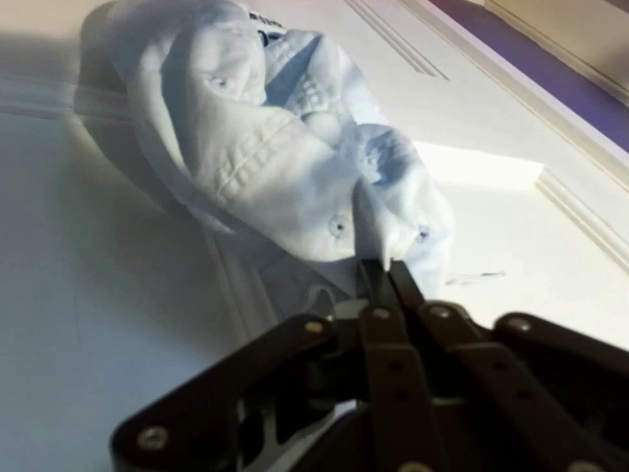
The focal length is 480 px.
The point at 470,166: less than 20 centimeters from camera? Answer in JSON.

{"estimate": false}

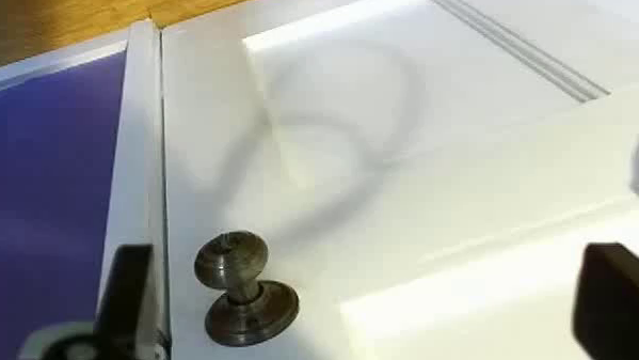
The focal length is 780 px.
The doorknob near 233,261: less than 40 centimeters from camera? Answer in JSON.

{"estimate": false}

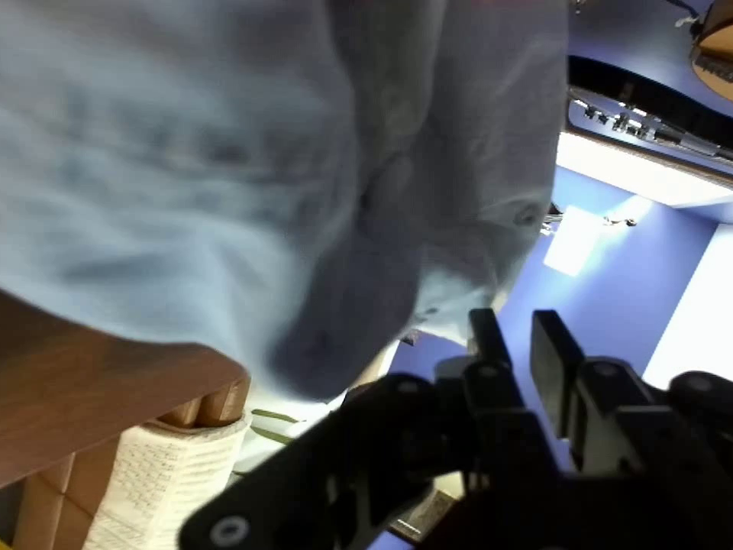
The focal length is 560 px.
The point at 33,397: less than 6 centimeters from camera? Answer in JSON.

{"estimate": false}

